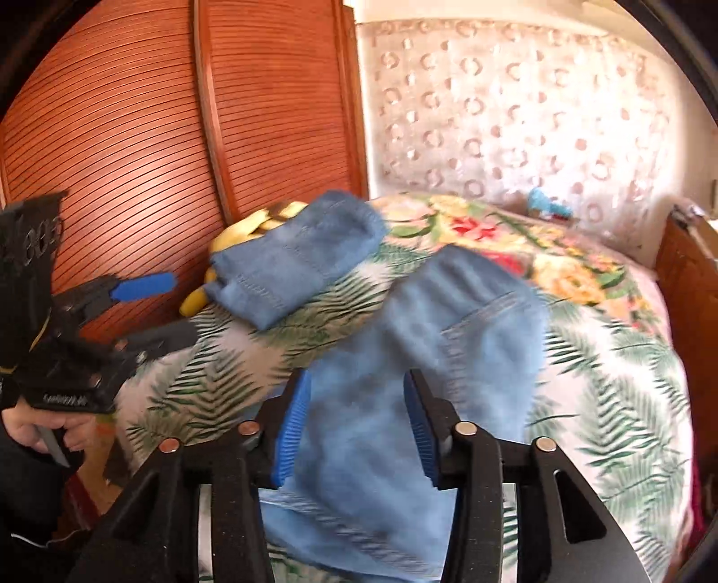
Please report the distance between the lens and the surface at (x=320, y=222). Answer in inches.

Estimated at 18.4 in.

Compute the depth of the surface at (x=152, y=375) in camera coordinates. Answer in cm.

Somewhere near 29.9 cm.

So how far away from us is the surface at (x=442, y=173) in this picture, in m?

Its depth is about 1.910 m.

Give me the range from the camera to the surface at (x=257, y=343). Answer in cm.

I'd say 34.3 cm.

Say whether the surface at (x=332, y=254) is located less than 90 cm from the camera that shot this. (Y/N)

Y.

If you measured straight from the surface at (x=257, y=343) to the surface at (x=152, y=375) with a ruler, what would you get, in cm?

Close to 15.7 cm.

